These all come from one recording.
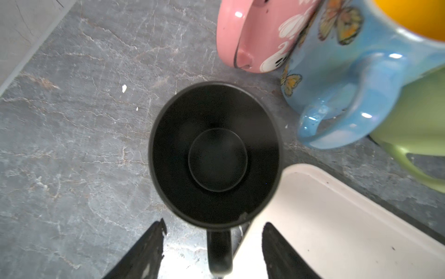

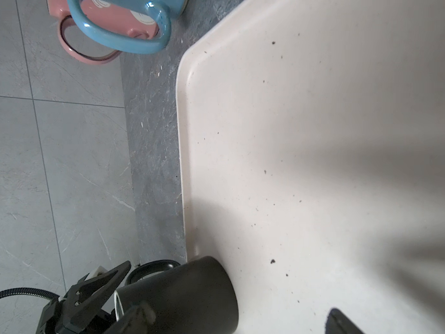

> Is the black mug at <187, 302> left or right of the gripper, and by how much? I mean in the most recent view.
left 41 millimeters
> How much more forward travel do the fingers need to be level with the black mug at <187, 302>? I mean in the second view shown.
approximately 69 millimeters
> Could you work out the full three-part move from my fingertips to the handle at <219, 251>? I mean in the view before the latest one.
right 6 millimeters, down 17 millimeters, back 2 millimeters
